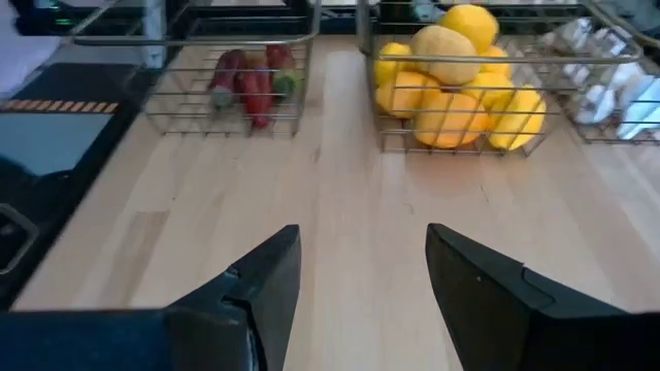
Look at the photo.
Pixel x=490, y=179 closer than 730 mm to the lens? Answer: yes
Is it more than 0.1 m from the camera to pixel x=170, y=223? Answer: yes
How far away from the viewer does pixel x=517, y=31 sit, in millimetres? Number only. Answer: 539
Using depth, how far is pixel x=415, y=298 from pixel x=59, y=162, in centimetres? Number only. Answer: 38.4
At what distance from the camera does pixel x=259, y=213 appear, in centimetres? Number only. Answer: 30.8
